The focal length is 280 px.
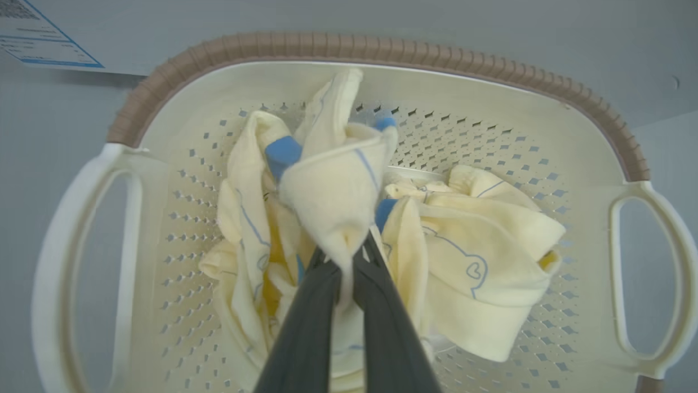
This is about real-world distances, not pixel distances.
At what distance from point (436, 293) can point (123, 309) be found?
0.168 m

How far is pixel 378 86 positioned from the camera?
14.6 cm

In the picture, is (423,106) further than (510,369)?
No

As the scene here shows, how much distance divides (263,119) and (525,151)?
17.6 cm

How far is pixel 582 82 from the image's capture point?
182 millimetres

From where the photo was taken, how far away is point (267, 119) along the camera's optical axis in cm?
15.8

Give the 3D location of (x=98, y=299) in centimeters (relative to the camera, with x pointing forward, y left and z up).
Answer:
(21.5, 20.0, -8.3)

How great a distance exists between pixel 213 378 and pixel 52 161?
0.222 metres

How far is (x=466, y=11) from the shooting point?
0.429ft

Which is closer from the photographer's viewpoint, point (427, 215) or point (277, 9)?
point (277, 9)

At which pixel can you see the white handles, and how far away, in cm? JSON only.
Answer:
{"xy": [44, 285], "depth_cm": 8.6}

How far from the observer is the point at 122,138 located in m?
0.109

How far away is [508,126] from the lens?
17.7cm

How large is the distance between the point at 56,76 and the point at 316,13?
0.840 feet

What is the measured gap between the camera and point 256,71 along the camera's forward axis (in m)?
0.127

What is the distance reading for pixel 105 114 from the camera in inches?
9.09

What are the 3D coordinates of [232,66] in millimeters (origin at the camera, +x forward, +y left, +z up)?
(120, 52, 57)

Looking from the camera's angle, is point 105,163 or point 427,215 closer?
point 105,163
